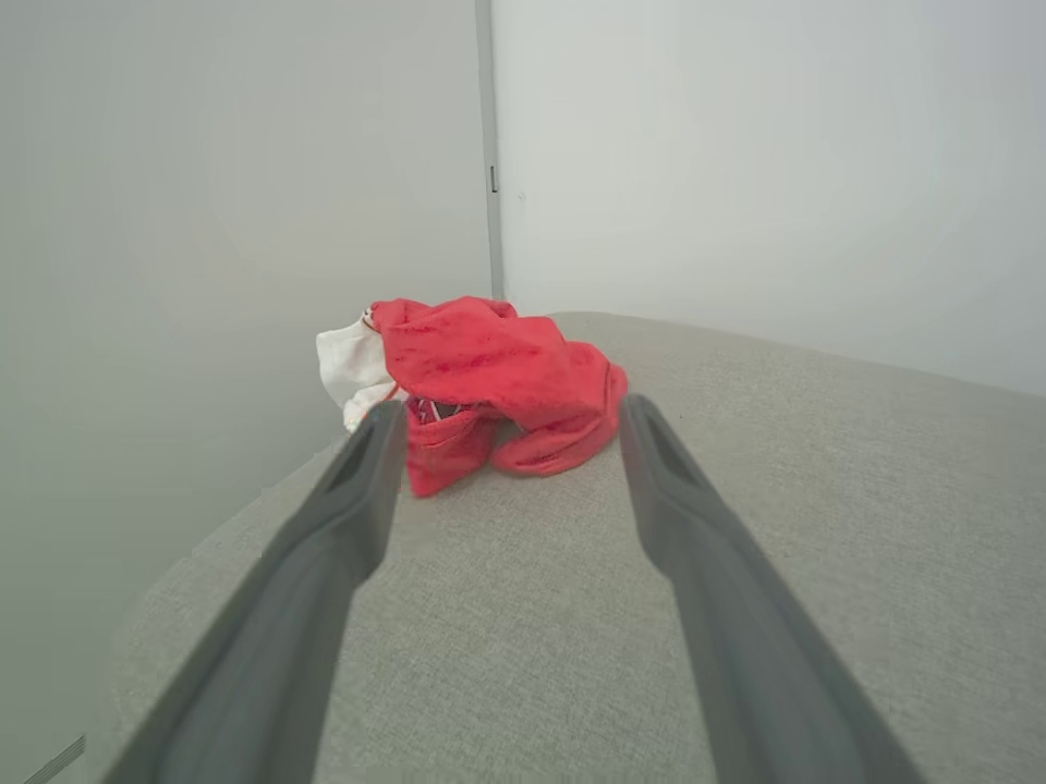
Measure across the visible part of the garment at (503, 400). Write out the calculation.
True size ≈ 11.2 cm
Edge pixels: (485, 298), (516, 474)
Size in the image = √((516 - 485)² + (474 - 298)²) = 179 px
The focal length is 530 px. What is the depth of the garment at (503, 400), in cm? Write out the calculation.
Distance = focal length × true size / size in the image = 530 × 11.2 / 179 = 33.2 cm
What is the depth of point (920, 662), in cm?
21.0
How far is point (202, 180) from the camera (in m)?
0.448
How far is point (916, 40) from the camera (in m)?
0.493
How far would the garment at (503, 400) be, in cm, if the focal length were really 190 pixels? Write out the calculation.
Distance = focal length × true size / size in the image = 190 × 11.2 / 179 = 11.9 cm
